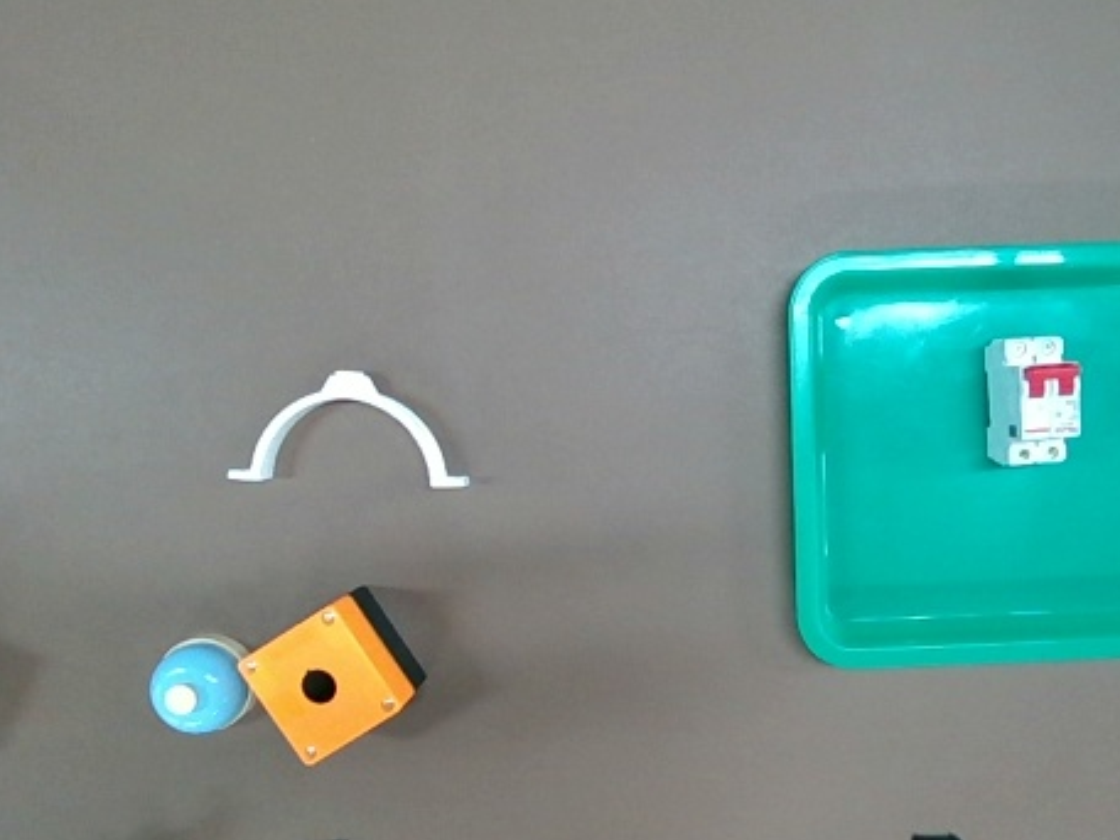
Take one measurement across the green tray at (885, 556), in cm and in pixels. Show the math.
Real size: about 26.1 cm
Edge pixels: (1051, 247), (1064, 659)
Size in pixels = sqrt((1064 - 1051)^2 + (659 - 247)^2) = 412 px
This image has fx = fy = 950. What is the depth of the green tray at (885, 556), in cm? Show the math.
Depth = focal length * real size / size in pixels = 950 * 26.1 / 412 = 60.2 cm
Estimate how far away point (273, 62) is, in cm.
59.1
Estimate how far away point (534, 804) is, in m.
0.65
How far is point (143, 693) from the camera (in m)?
0.64
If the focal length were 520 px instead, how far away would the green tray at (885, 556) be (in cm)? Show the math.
Depth = focal length * real size / size in pixels = 520 * 26.1 / 412 = 32.9 cm
